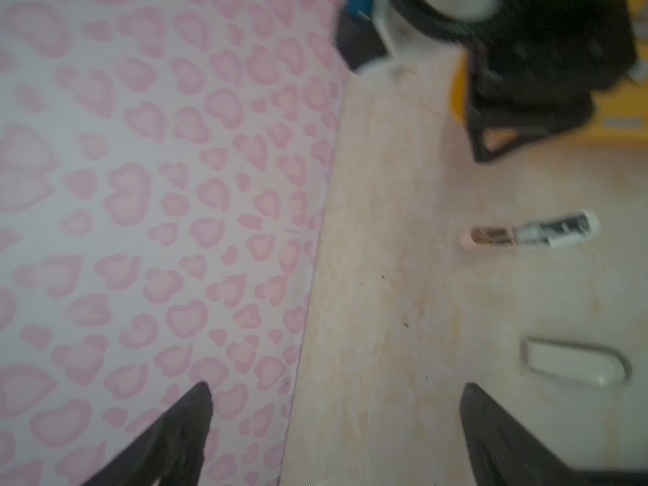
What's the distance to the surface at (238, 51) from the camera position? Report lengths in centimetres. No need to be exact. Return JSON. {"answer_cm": 55}
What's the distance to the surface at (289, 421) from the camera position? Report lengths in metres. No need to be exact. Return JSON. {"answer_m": 0.63}
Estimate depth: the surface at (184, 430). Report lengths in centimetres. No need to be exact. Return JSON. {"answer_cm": 8}
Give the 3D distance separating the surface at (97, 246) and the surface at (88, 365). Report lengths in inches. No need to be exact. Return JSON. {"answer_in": 7}
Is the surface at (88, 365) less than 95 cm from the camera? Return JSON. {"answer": true}
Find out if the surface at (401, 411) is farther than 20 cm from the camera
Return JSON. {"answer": true}
